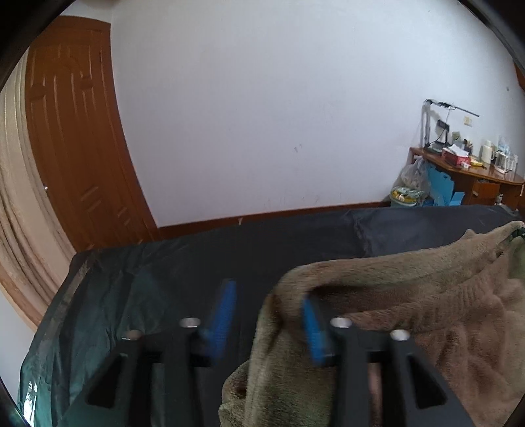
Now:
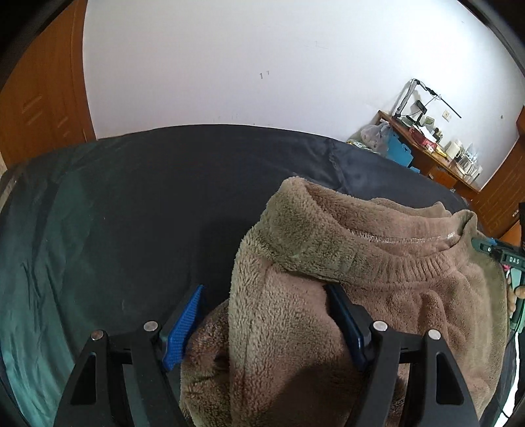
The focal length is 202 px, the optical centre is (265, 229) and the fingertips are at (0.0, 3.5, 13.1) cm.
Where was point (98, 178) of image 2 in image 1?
[167, 273]
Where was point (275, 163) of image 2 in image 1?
[304, 247]
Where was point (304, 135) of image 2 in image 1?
[329, 214]
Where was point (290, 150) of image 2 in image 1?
[317, 232]
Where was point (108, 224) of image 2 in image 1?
[178, 308]
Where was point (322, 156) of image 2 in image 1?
[347, 229]
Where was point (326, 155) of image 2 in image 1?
[351, 226]
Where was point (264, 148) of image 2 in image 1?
[295, 235]
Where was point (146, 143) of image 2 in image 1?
[205, 242]
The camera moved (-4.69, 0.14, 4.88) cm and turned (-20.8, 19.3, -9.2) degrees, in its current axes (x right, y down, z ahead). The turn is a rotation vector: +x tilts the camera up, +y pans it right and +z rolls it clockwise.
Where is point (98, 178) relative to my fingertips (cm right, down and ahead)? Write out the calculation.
In image 1: (167, 273)
Lens distortion: too large to triangulate
Depth ~ 16.9 cm
Right of the camera ~ -19.5 cm
Down from the camera ~ -5.9 cm
From the fingertips = (right, down, depth) - fingertips = (-19.5, -5.9, 16.9) - (0.0, 3.5, 13.1) = (-19.5, -9.4, 3.8) cm
Is that point where the fingertips would close? no
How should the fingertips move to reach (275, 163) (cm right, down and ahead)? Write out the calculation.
In image 1: (304, 247)
Lens distortion: small
Corrected for the turn = (304, 247) rotated by (20.8, -19.3, 9.2) degrees = (238, 173)
Parallax in x = 238 - 275 = -37 px
Pixels from centre = 238 - 265 = -27 px
Depth = (focal length * move right - pixels from centre * move ahead) / parallax = (202 * (-4.69) - (-27) * 4.88) / (-37) = (-947.38 - (-131.76)) / (-37) = -815.62 / (-37) = 22.0 cm
Right of the camera ~ 1.1 cm
Down from the camera ~ -7.5 cm
From the fingertips = (right, down, depth) - fingertips = (1.1, -7.5, 22.0) - (0.0, 3.5, 13.1) = (1.1, -11.0, 8.9) cm
Is that point where the fingertips would close? no
